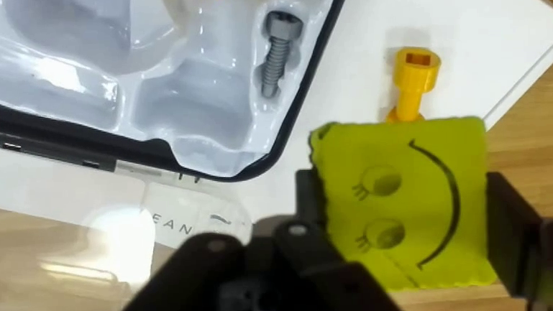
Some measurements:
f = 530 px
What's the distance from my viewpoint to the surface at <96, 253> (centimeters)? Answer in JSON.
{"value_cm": 50.9}

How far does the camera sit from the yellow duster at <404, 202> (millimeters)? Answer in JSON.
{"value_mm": 153}

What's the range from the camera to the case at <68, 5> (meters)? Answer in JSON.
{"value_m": 0.315}

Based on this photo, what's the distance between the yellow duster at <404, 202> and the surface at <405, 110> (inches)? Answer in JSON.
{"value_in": 9.0}

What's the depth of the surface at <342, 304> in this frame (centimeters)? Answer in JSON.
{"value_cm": 9.2}

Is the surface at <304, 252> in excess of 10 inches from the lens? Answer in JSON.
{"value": false}

